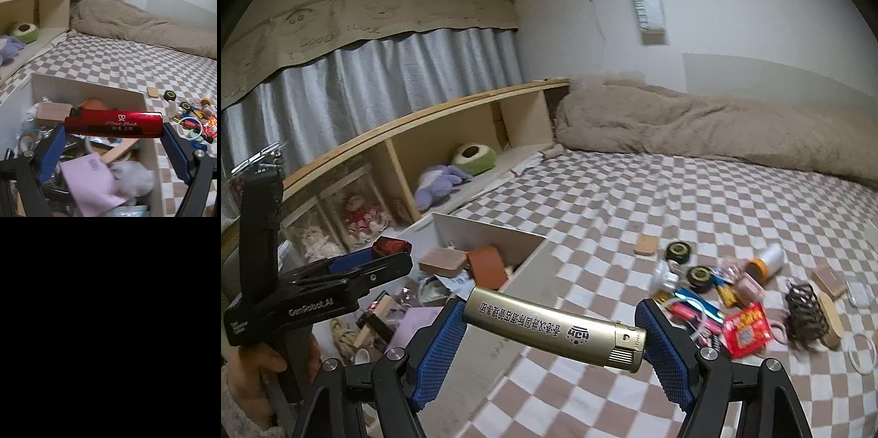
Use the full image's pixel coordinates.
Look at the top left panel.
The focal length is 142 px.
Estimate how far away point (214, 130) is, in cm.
35.2
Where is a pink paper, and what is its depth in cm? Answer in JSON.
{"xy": [91, 180], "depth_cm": 16.4}
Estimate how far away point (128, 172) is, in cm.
16.5
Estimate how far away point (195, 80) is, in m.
0.619
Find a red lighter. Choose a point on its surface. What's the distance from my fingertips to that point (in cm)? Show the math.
Where the fingertips would meet: at (112, 124), depth ≈ 13.1 cm
Red lighter: at (114, 124), depth ≈ 10.8 cm
Ahead = object depth - fingertip depth = 10.8 - 13.1 = -2.3 cm
Right of the fingertips ≈ 0.2 cm
Down from the fingertips ≈ -0.6 cm
Distance = √(ahead² + right² + down²) = √((-2.3)² + 0.2² + (-0.6)²) = 2.4 cm
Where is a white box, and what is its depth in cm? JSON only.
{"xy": [89, 85], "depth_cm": 29.5}
